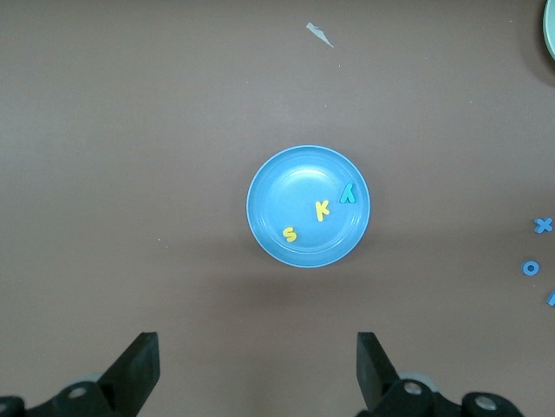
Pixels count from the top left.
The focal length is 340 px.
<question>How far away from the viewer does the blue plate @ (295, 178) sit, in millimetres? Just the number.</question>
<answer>551</answer>
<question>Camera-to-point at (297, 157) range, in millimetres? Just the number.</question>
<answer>541</answer>
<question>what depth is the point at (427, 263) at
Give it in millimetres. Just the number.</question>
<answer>568</answer>
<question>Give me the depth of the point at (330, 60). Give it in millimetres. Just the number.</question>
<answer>533</answer>
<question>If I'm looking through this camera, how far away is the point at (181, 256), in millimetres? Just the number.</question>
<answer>581</answer>
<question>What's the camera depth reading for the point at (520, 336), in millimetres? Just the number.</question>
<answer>578</answer>
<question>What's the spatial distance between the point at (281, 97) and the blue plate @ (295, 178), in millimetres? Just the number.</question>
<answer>132</answer>
